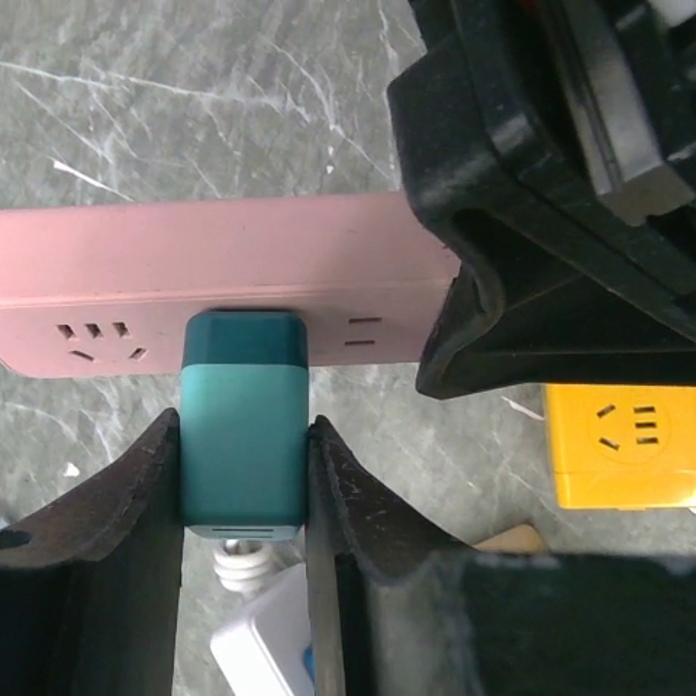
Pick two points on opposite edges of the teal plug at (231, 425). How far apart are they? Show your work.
Actual size ≈ 2.5 cm
Endpoints: (180, 425), (308, 425)
Size in the image = 308 - 180 = 128 px
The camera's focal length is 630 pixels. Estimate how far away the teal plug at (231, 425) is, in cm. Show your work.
Distance = focal length · actual size / size in the image = 630 · 2.5 / 128 = 12.3 cm
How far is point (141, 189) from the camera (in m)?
0.402
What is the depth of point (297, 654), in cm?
30.5
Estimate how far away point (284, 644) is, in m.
0.302
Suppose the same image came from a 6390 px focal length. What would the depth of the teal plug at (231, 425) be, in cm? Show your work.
Distance = focal length · actual size / size in the image = 6390 · 2.5 / 128 = 124.8 cm
